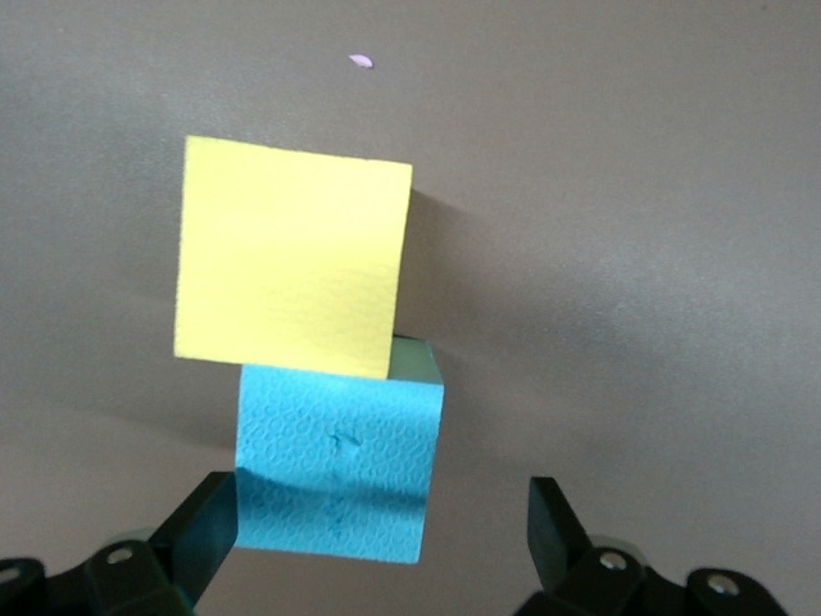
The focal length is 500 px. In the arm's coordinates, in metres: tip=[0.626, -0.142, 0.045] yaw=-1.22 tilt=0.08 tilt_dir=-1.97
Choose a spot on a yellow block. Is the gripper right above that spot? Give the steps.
Yellow block: pixel (289, 250)
Going straight down, the gripper lands at: (383, 501)
Error right in the picture ≈ -0.022 m
Error up in the picture ≈ 0.083 m
Picture right, in the arm's axes = (cos(yaw), sin(yaw)) = (cos(-1.22), sin(-1.22)) = (0.344, -0.939)
Picture up, in the arm's axes = (-sin(yaw), cos(yaw)) = (0.939, 0.344)
Move = error right · picture right + error up · picture up = -0.022 · (0.344, -0.939) + 0.083 · (0.939, 0.344) = (0.070, 0.049) m
Goal = tip + move = (0.626, -0.142) + (0.070, 0.049) = (0.696, -0.093) m
Length of the move = √(0.070² + 0.049²) = 0.085 m
Lined up (within 0.02 m)? 0.085 ≥ 0.02, so no
